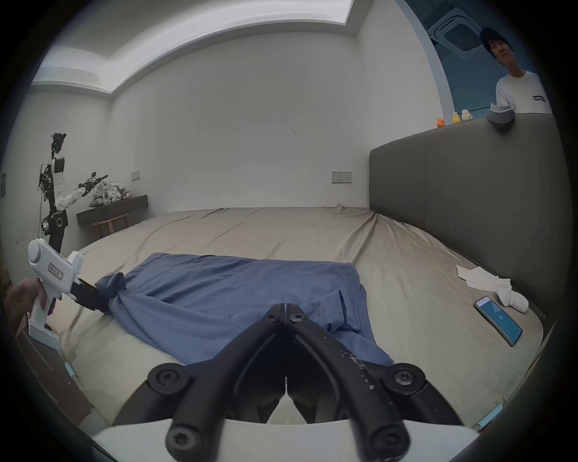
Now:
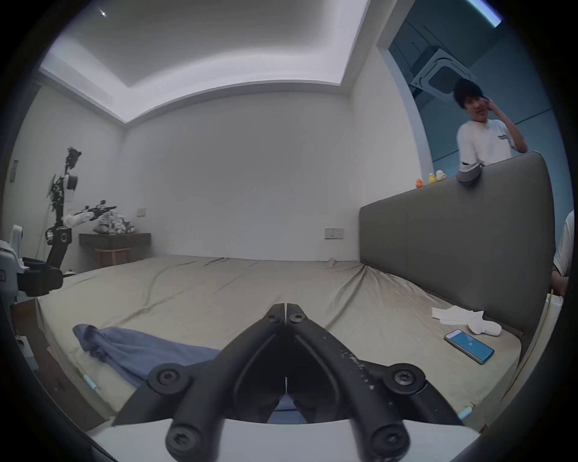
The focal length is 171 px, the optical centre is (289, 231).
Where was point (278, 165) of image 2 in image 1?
[278, 105]
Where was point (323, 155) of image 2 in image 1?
[328, 94]
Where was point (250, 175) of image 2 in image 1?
[246, 118]
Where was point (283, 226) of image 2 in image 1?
[285, 170]
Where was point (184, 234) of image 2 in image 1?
[181, 189]
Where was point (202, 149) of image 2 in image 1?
[193, 98]
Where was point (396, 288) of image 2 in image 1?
[412, 238]
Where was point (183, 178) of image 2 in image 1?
[175, 131]
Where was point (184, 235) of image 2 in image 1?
[181, 190]
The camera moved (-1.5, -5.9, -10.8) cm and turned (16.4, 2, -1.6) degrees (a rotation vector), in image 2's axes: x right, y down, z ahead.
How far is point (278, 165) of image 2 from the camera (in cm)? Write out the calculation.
Match in image 1: (278, 105)
Lens distortion: too large to triangulate
Depth by eye ~ 152.4 cm
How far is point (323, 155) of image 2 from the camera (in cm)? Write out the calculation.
Match in image 1: (328, 94)
Lens distortion: too large to triangulate
Depth by eye ~ 152.0 cm
